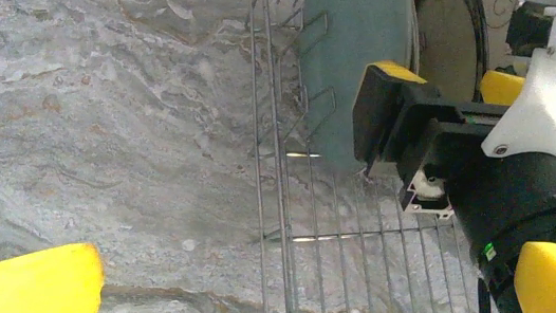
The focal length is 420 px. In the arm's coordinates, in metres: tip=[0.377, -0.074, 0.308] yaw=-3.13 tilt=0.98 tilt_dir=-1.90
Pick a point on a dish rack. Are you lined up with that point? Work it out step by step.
Dish rack: at (369, 281)
Where the gripper would land if it went straight down: (146, 297)
Gap right in the image ≈ 0.215 m
Gap up in the image ≈ 0.019 m
Image right, in the arm's axes = (cos(yaw), sin(yaw)) = (cos(-3.13), sin(-3.13)) = (-1.000, -0.012)
Image up, in the arm's axes = (-sin(yaw), cos(yaw)) = (0.012, -1.000)
Move = gap right × image right + gap up × image up = 0.215 × (-1.000, -0.012) + 0.019 × (0.012, -1.000) = (-0.215, -0.022) m
New position = tip + move = (0.377, -0.074) + (-0.215, -0.022) = (0.162, -0.096) m
Length of the move = √((-0.215)² + (-0.022)²) = 0.216 m
Lined up (within 0.02 m)? 0.216 ≥ 0.02, so no
